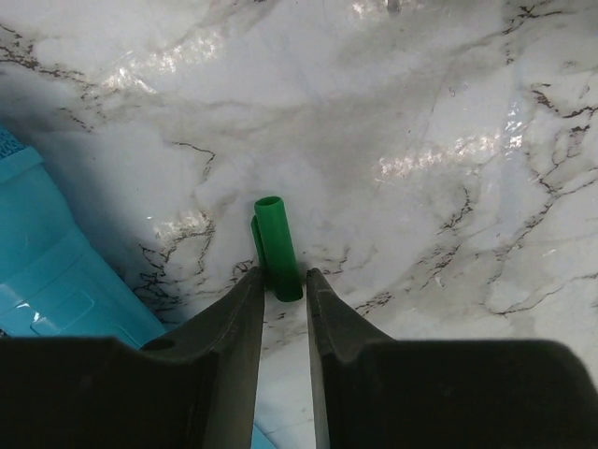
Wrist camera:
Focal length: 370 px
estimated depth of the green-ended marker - 14 centimeters
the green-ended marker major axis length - 4 centimeters
